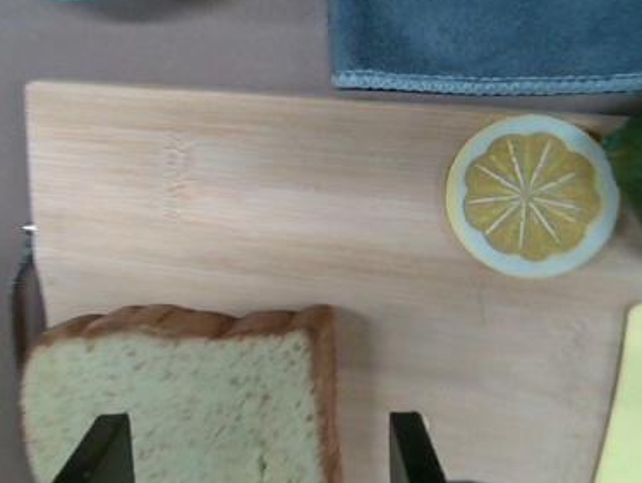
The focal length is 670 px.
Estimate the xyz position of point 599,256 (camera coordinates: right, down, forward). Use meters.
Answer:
(0.098, 0.005, 0.236)

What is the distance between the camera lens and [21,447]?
1.114 feet

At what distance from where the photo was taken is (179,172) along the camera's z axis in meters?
0.26

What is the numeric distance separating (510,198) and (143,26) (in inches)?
6.26

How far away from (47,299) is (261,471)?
0.12m

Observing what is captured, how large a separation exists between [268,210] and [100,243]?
78mm

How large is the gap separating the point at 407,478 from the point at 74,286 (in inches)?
8.10

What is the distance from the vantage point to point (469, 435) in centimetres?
26.8

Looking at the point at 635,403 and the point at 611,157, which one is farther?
the point at 635,403

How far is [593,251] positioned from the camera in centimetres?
23.3

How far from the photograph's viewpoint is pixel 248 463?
0.28 m

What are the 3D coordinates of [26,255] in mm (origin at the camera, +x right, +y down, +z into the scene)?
(-135, 6, 302)

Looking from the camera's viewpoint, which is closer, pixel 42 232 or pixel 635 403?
pixel 635 403

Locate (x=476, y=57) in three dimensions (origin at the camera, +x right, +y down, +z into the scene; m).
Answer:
(0.055, -0.066, 0.235)

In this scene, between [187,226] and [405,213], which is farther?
[187,226]

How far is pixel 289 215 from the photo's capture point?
0.850ft

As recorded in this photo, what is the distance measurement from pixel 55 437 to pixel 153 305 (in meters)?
0.07

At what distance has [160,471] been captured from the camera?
0.29 meters

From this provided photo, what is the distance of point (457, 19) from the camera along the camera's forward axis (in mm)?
233

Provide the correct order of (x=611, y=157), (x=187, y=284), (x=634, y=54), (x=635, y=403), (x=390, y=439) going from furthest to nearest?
1. (x=187, y=284)
2. (x=635, y=403)
3. (x=634, y=54)
4. (x=611, y=157)
5. (x=390, y=439)

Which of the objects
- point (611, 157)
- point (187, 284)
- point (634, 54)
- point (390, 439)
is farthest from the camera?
point (187, 284)

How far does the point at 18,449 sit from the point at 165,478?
10.2 centimetres

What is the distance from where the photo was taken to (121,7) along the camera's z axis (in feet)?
0.87
